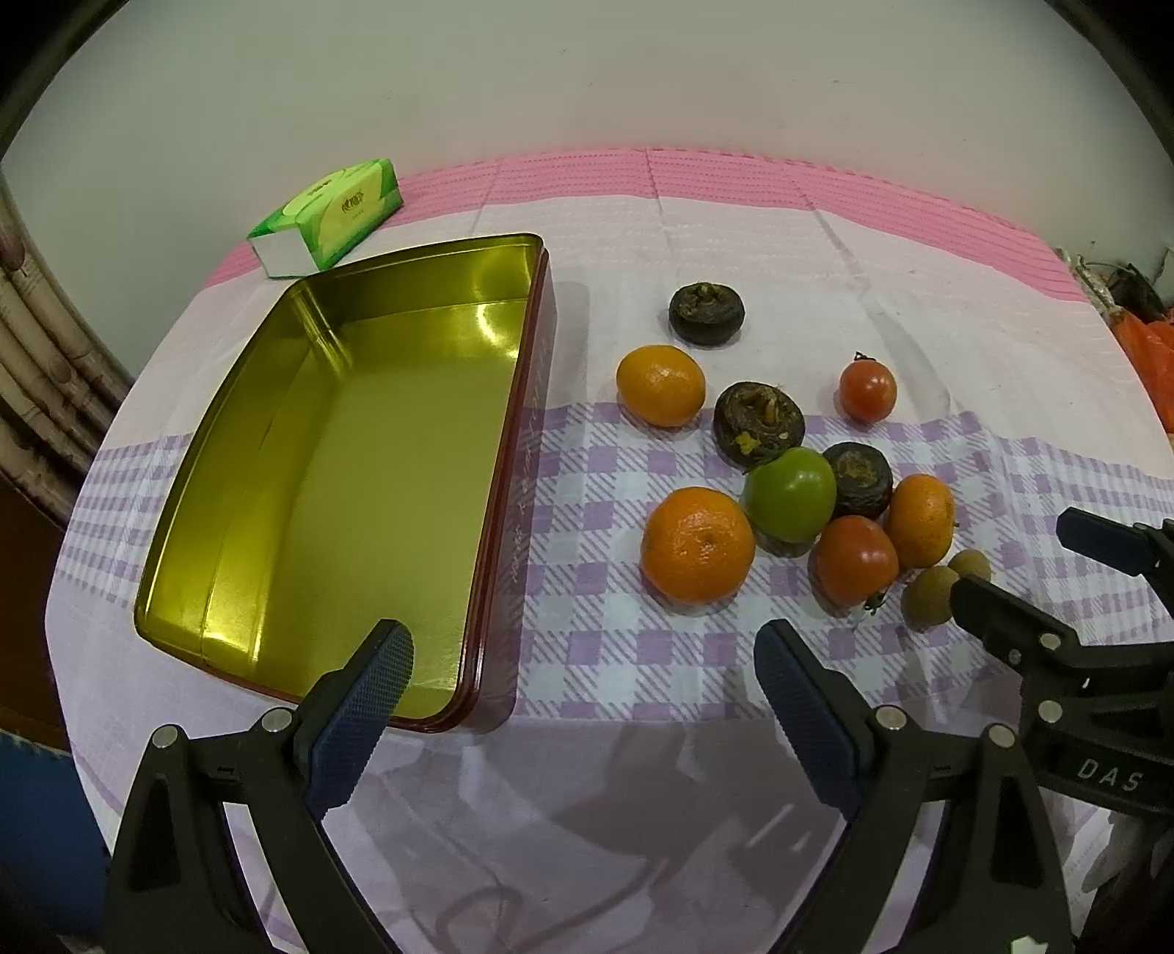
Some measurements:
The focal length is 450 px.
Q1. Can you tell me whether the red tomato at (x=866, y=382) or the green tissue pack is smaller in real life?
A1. red tomato

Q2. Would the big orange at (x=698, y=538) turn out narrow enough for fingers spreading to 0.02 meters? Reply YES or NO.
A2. NO

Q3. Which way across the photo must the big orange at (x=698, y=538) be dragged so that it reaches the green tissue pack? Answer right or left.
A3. left

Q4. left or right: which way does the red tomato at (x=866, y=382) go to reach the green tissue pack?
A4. left

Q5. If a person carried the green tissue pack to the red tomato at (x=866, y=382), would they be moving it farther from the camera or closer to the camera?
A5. closer

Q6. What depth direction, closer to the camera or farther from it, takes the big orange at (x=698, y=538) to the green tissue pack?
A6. farther

